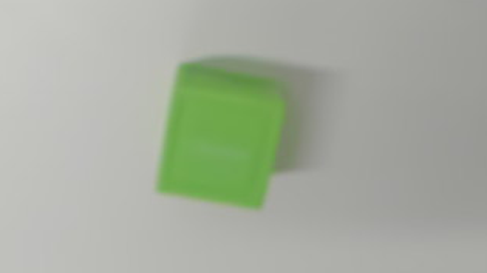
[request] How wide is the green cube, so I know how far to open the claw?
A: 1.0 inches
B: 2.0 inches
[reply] B: 2.0 inches
